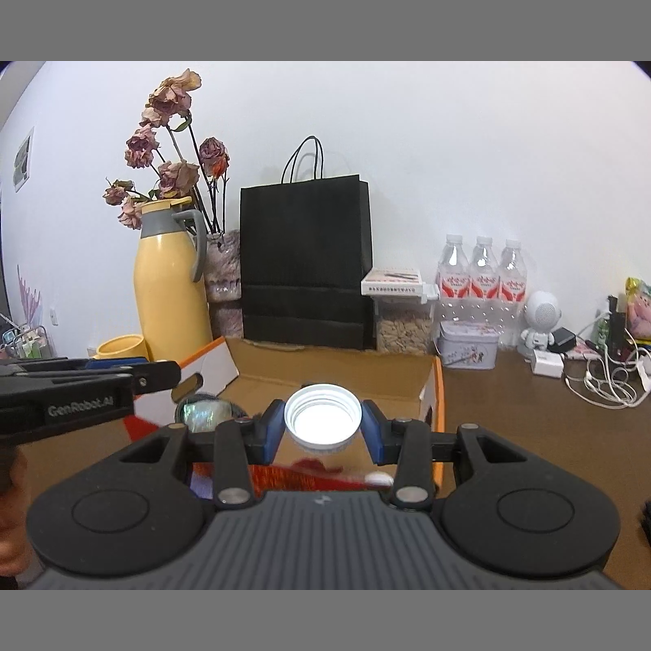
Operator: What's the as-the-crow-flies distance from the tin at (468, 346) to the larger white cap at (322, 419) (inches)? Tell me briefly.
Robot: approx 16.8 inches
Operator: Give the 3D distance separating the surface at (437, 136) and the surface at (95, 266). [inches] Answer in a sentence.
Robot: I get 46.6 inches.
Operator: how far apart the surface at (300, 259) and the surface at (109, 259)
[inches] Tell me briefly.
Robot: Roughly 31.2 inches.
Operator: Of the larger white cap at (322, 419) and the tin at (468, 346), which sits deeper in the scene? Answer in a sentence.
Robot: It would be the tin.
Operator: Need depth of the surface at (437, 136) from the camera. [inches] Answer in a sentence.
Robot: That's 19.3 inches.
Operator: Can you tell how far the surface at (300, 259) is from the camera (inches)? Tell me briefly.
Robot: 21.7 inches or so.
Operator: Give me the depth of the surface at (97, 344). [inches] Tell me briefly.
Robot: Depth: 40.8 inches.
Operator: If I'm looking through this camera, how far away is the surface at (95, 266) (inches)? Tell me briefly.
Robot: About 35.3 inches.
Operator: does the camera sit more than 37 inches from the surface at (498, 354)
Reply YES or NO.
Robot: NO
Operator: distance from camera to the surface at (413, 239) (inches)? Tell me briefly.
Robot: Roughly 22.9 inches from the viewpoint.
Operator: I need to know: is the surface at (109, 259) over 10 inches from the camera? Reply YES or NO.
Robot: YES
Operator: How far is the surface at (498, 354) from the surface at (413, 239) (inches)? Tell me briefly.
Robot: Somewhere around 11.5 inches.
